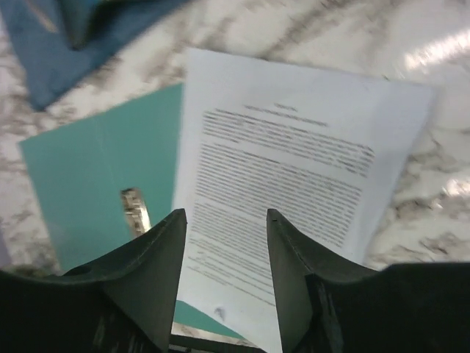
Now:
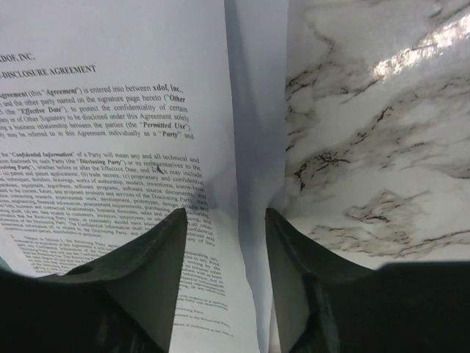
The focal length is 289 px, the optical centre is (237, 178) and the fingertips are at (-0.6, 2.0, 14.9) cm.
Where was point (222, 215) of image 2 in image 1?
[355, 228]
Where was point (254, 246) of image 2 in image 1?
[360, 253]
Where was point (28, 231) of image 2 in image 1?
[210, 199]
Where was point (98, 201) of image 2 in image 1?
[275, 194]
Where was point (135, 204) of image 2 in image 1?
[300, 204]
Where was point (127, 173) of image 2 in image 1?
[307, 184]
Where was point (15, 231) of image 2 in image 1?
[201, 196]
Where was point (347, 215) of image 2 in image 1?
[421, 243]
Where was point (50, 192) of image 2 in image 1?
[246, 179]
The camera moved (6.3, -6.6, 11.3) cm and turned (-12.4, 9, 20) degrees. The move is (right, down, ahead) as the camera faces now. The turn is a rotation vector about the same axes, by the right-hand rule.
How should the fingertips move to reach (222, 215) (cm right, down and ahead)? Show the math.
Match in image 1: (355, 228)
Lens distortion: small
Without the rotation = (355, 228) rotated by (12.4, -9, -20) degrees = (304, 132)
Shift in y = 132 − 215 = -83 px
Pixels from centre = 132 − 178 = -46 px
Depth = (focal length × move down − pixels from centre × move ahead) ÷ shift = (289 × (-6.6) − (-46) × 11.3) ÷ (-83) = (-1907.4 − (-519.8)) ÷ (-83) = -1387.6 ÷ (-83) = 16.7 cm
Right of the camera = (x − centre x) × depth ÷ focal length = (222 − 237) × 16.7 ÷ 289 = -0.9 cm
Down from the camera = (y − centre y) × depth ÷ focal length = (215 − 178) × 16.7 ÷ 289 = 2.1 cm
Offset = (right, down, depth) − fingertips = (-0.9, 2.1, 16.7) − (-0.6, 2.0, 14.9) = (-0.3, 0.1, 1.8) cm
Between the fingers? maybe
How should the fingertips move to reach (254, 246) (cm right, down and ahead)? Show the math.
Match in image 1: (360, 253)
Lens distortion: small
Without the rotation = (360, 253) rotated by (12.4, -9, -20) degrees = (315, 152)
Shift in y = 152 − 246 = -94 px
Pixels from centre = 152 − 178 = -26 px
Depth = (focal length × move down − pixels from centre × move ahead) ÷ shift = (289 × (-6.6) − (-26) × 11.3) ÷ (-94) = (-1907.4 − (-293.8)) ÷ (-94) = -1613.6 ÷ (-94) = 17.2 cm
Right of the camera = (x − centre x) × depth ÷ focal length = (254 − 237) × 17.2 ÷ 289 = 1.0 cm
Down from the camera = (y − centre y) × depth ÷ focal length = (246 − 178) × 17.2 ÷ 289 = 4.0 cm
Offset = (right, down, depth) − fingertips = (1.0, 4.0, 17.2) − (-0.6, 2.0, 14.9) = (1.6, 2.0, 2.3) cm
Between the fingers? no
